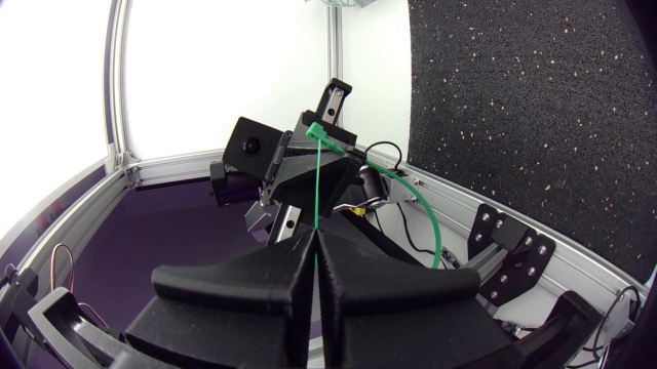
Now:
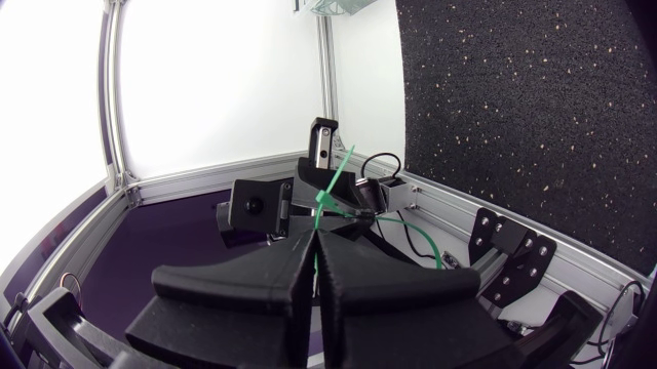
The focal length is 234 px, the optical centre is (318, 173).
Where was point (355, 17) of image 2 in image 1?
[366, 10]
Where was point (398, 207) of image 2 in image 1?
[399, 199]
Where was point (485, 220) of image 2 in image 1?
[485, 216]
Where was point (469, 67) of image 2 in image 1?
[477, 63]
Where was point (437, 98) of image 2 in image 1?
[444, 93]
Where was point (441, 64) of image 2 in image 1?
[450, 59]
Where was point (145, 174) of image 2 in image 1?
[145, 155]
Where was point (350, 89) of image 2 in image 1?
[356, 81]
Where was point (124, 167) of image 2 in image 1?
[125, 147]
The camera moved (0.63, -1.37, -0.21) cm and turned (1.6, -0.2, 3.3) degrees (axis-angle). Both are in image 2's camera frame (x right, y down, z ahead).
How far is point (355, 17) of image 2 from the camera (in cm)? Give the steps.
Match in image 1: (366, 10)
Lens distortion: too large to triangulate
Depth ≈ 57.1 cm
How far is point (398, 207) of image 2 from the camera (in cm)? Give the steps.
Match in image 1: (399, 199)
Lens distortion: small
Corrected for the turn = (399, 199) rotated by (-1.6, 0.2, -3.3) degrees = (402, 201)
Parallax in y = 201 − 207 = -6 px, too small to triangulate
Depth ≈ 47.7 cm
